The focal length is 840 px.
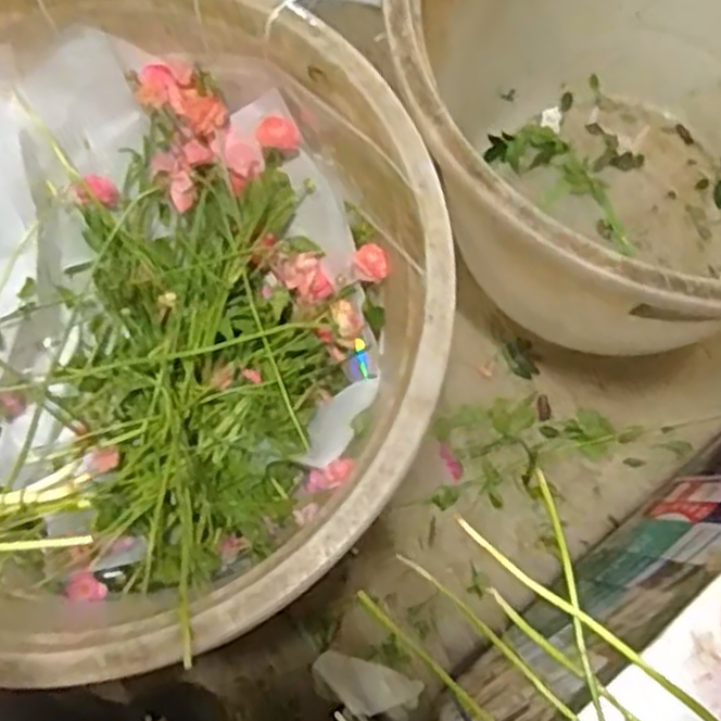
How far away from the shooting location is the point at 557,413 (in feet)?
4.400

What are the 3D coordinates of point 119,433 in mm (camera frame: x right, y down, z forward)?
(-307, 95, 1089)

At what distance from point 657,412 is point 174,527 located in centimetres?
76.3

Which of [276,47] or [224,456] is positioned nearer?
[276,47]

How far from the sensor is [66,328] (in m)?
1.114

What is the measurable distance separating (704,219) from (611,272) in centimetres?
72.6

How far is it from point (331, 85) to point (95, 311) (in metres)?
0.450

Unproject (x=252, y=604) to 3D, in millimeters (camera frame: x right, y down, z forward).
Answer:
(-93, 212, 731)

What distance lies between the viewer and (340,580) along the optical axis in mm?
1288

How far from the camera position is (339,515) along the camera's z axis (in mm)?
749

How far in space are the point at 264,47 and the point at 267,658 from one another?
868mm

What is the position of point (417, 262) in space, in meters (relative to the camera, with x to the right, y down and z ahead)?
(0.057, -0.097, 0.840)

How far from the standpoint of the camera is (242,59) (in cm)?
97.6

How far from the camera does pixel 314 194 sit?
3.440 ft

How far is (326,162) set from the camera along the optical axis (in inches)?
38.99

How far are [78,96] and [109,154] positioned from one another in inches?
3.30

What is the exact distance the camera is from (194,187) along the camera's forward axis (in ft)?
3.470

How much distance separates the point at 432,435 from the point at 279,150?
54.4 centimetres

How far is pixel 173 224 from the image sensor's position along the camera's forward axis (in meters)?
1.118

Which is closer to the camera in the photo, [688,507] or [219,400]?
[688,507]

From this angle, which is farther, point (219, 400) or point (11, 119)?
point (219, 400)
